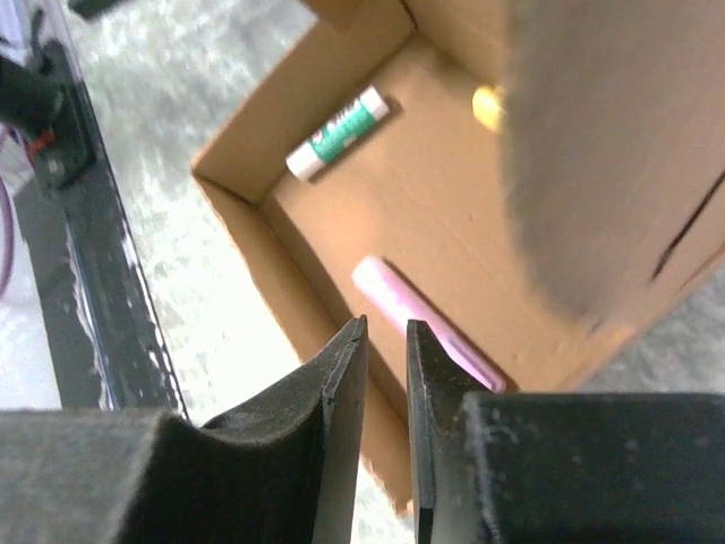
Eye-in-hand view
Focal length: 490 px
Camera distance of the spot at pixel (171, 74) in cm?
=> approximately 47.9 centimeters
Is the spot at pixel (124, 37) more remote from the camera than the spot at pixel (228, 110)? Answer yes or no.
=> yes
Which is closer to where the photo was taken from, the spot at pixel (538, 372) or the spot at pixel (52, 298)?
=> the spot at pixel (538, 372)
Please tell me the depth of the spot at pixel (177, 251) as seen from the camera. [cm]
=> approximately 42.0 centimeters
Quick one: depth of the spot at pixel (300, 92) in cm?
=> approximately 33.7 centimeters
